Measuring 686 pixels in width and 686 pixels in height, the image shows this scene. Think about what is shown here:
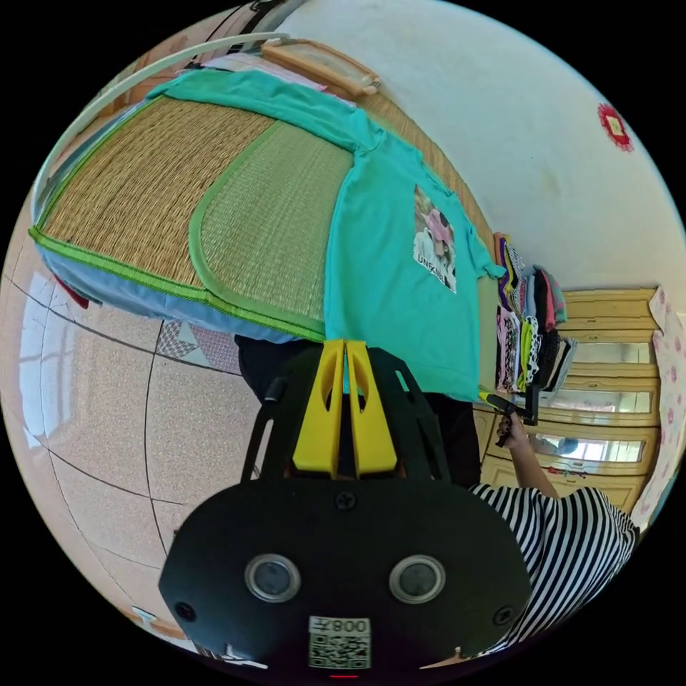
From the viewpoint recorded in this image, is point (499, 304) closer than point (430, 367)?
No

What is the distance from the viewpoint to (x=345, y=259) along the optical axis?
325mm

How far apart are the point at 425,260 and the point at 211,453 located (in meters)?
1.11

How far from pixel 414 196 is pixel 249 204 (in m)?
0.47

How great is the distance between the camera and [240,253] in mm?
224

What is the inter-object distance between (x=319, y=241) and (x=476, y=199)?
130.2 cm

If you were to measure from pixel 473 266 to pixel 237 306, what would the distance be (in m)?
0.86

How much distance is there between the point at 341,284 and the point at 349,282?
0.02m

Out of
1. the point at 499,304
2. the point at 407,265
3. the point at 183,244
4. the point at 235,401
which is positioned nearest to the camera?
the point at 183,244

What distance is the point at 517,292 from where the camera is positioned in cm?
97.4

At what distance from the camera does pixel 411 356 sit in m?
0.42

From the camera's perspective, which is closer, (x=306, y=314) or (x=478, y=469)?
(x=306, y=314)

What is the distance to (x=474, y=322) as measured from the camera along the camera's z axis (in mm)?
657

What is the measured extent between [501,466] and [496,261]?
1.80 m

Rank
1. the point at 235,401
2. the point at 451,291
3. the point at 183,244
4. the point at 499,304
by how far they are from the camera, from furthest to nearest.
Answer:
the point at 499,304 → the point at 235,401 → the point at 451,291 → the point at 183,244

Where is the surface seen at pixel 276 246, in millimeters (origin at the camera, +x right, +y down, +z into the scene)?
(-100, -150, 255)

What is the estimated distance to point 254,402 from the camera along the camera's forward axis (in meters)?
0.83

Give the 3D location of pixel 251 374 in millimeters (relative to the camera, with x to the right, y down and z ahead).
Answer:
(-180, 44, 355)

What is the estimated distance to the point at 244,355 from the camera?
389 mm

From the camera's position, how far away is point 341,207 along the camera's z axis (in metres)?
0.32

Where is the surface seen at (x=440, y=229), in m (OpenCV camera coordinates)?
(0.304, -0.391, 0.536)

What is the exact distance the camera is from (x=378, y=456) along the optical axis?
64 millimetres

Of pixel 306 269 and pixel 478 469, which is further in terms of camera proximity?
pixel 478 469
